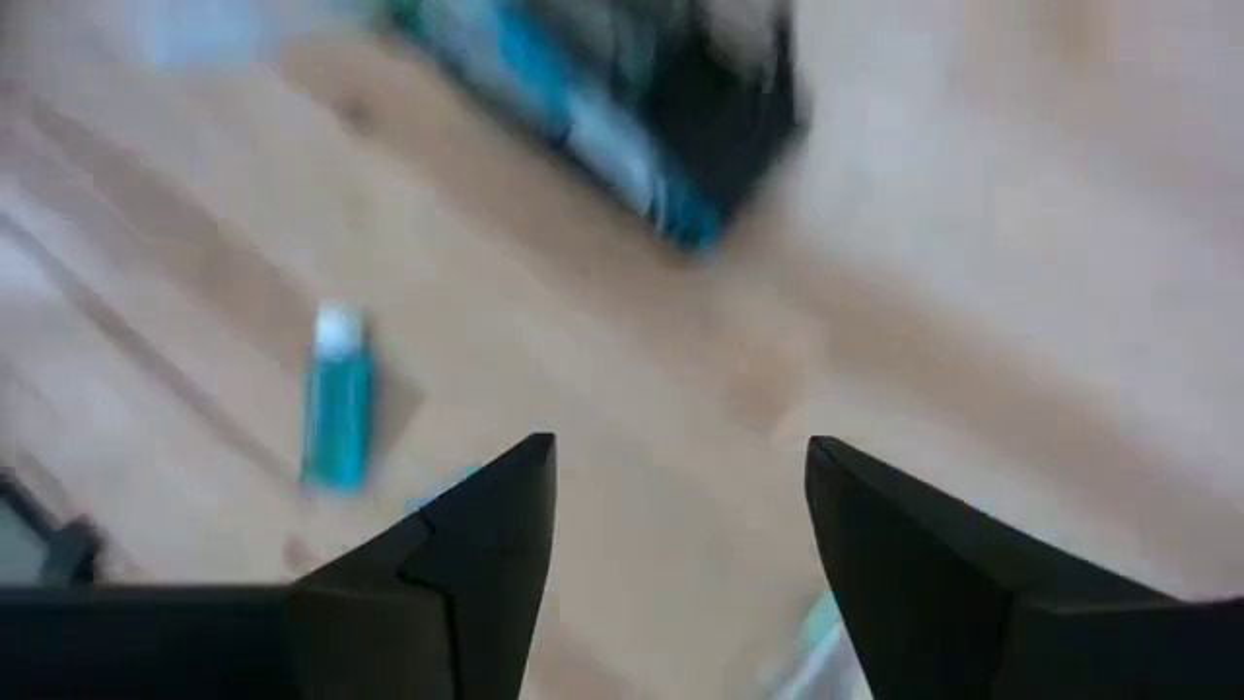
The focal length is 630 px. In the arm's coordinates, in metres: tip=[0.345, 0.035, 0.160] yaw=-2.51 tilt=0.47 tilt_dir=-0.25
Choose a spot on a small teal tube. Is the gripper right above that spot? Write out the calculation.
Small teal tube: at (335, 430)
Spot straight below the gripper: (768, 395)
Offset right in the image ≈ -0.211 m
Offset up in the image ≈ -0.021 m
Image right, in the arm's axes = (cos(yaw), sin(yaw)) = (cos(-2.51), sin(-2.51)) = (-0.807, -0.590)
Image up, in the arm's axes = (-sin(yaw), cos(yaw)) = (0.590, -0.807)
Move = offset right * image right + offset up * image up = -0.211 * (-0.807, -0.590) + (-0.021) * (0.590, -0.807) = (0.158, 0.141) m
Goal = tip + move = (0.345, 0.035) + (0.158, 0.141) = (0.503, 0.176) m
Distance to move = sqrt(0.158^2 + 0.141^2) = 0.212 m
Lined up (within 0.02 m)? 0.212 >= 0.02, so no
